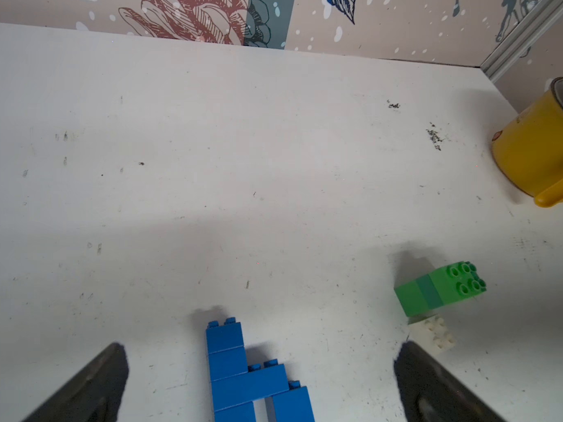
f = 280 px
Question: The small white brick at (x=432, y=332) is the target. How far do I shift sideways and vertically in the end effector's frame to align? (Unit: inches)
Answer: right by 7.3 in / down by 6.6 in

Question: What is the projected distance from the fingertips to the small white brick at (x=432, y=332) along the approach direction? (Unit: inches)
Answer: 5.6 in

